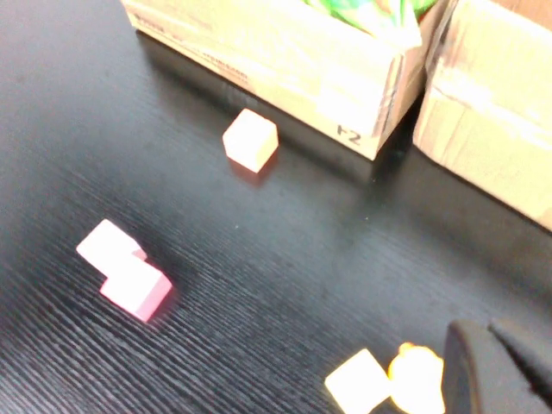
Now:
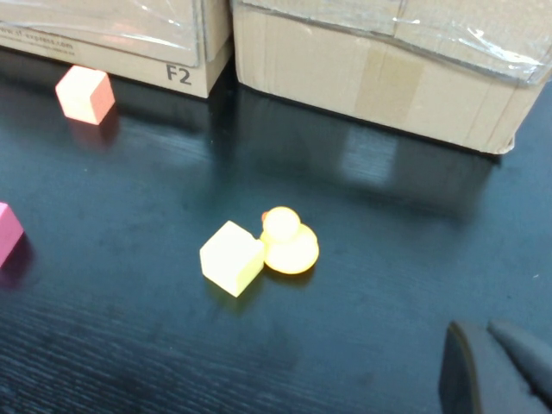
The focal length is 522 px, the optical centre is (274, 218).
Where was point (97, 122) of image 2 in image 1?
[256, 171]
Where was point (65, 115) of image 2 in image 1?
[228, 155]
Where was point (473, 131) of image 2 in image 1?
out of view
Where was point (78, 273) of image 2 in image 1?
[213, 347]
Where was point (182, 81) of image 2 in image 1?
[351, 140]
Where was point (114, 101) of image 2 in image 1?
[277, 145]
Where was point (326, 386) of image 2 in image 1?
out of view
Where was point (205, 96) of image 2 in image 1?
[372, 158]
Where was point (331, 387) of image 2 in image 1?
out of view
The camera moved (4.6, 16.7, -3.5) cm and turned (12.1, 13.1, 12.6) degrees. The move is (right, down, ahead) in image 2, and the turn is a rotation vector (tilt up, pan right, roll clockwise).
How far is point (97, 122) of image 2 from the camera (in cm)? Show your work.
Match in image 1: (256, 171)
Lens distortion: small
Without the rotation = (256, 171) rotated by (-12.1, -13.1, -12.6) degrees = (136, 300)
Disparity in y = 300 - 122 = 178 px
Pixels from centre = 300 - 218 = 82 px
Depth = (focal length · move down - pixels from centre · move ahead) / disparity = (522 · 16.7 - 82 · (-3.5)) / 178 = (8717.4 - (-287)) / 178 = 9004.4 / 178 = 50.6 cm
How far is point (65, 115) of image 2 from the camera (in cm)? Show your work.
Match in image 1: (228, 155)
Lens distortion: small
Without the rotation = (228, 155) rotated by (-12.1, -13.1, -12.6) degrees = (103, 291)
Disparity in y = 291 - 115 = 176 px
Pixels from centre = 291 - 218 = 73 px
Depth = (focal length · move down - pixels from centre · move ahead) / disparity = (522 · 16.7 - 73 · (-3.5)) / 176 = (8717.4 - (-255.5)) / 176 = 8972.9 / 176 = 51.0 cm
